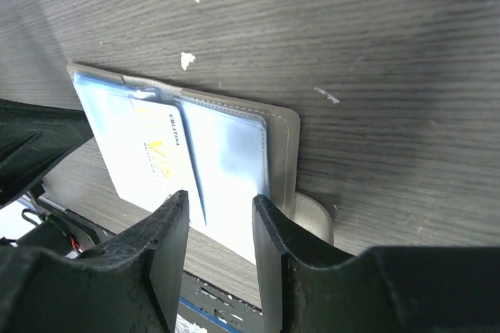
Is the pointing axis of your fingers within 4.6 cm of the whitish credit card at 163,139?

Yep.

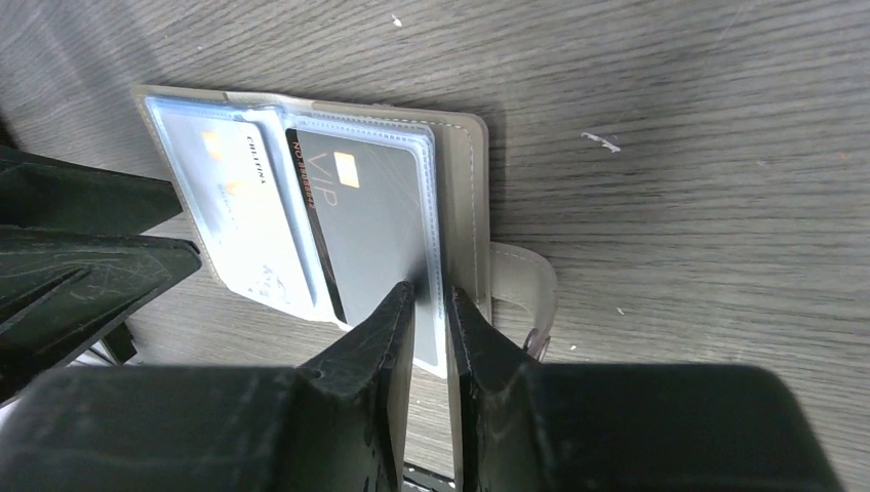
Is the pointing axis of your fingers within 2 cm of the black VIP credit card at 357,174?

Nope.

